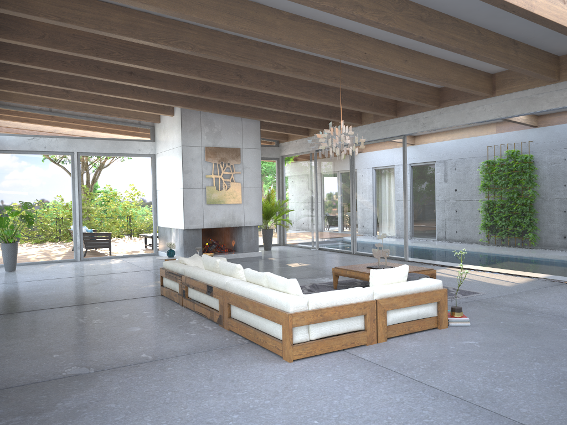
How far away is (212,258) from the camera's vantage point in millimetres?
6294

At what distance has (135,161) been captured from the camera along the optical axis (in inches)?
504

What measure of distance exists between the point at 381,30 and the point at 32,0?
452cm

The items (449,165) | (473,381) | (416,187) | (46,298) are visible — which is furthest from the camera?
(416,187)

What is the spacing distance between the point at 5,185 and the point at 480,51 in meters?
10.3

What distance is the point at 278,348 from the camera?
14.3 ft

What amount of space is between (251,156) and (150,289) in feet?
16.8

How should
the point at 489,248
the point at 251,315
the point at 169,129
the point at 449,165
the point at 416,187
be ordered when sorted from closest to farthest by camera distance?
the point at 251,315 < the point at 169,129 < the point at 489,248 < the point at 449,165 < the point at 416,187

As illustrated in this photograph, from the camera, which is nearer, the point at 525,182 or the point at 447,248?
the point at 525,182

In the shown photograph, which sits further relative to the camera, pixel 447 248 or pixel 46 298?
pixel 447 248

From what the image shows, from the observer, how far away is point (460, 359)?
419cm

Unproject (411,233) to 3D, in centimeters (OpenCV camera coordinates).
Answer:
(423, 71, 1626)

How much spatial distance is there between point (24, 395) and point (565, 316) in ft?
18.0

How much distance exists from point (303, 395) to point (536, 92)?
22.1 feet

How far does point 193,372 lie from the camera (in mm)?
4022

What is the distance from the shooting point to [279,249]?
547 inches

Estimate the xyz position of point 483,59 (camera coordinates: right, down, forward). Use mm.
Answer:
(2751, -2110, 6768)

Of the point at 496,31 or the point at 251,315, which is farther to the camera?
the point at 496,31

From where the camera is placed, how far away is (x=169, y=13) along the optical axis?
5.71m

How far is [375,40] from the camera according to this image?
7.20 meters

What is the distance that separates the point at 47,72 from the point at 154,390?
7678 millimetres

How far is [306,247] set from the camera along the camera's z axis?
1396 centimetres

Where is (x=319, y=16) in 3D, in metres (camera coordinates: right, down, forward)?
(0.48, -2.60, 6.53)
